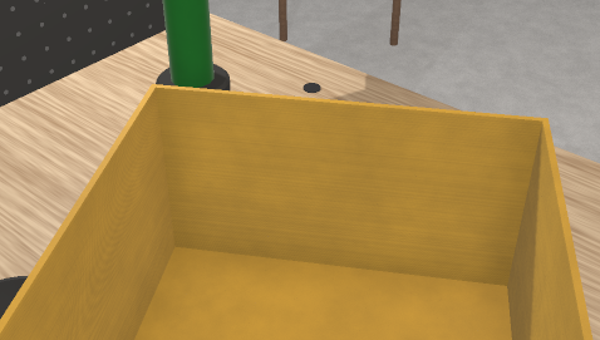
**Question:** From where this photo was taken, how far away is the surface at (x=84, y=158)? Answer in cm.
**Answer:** 79.3

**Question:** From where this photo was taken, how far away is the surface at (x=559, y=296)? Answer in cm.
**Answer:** 44.7

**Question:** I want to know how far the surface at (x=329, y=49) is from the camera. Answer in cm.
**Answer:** 252.3

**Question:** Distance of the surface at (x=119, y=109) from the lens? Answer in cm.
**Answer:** 86.9

